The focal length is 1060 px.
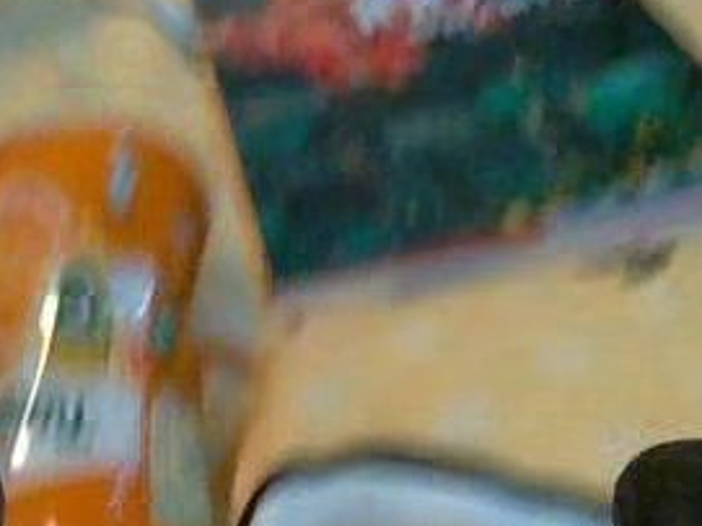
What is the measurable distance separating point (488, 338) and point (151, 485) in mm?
92

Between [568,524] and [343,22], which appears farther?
[343,22]

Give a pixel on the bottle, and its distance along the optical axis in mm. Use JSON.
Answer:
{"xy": [86, 511], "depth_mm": 191}

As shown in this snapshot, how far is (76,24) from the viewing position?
0.376m

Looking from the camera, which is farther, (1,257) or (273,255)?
(273,255)

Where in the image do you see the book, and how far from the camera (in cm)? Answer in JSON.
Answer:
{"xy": [485, 66], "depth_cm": 34.0}

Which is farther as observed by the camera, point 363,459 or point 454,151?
point 454,151

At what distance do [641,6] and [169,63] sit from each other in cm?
15.4

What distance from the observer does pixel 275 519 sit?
213 mm

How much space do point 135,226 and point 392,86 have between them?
14.2 centimetres

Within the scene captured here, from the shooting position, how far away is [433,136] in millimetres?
318

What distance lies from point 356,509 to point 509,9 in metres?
0.206

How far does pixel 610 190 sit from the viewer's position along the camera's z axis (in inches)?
11.39

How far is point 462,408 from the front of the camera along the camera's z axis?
232 mm

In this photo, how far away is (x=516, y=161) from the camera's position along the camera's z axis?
0.996 ft

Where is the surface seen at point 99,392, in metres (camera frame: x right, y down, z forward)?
(-0.049, 0.026, 0.202)

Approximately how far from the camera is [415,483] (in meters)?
0.217

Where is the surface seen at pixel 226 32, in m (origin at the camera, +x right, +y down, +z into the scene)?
(-0.045, -0.082, 0.385)

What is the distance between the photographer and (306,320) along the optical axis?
0.871 ft
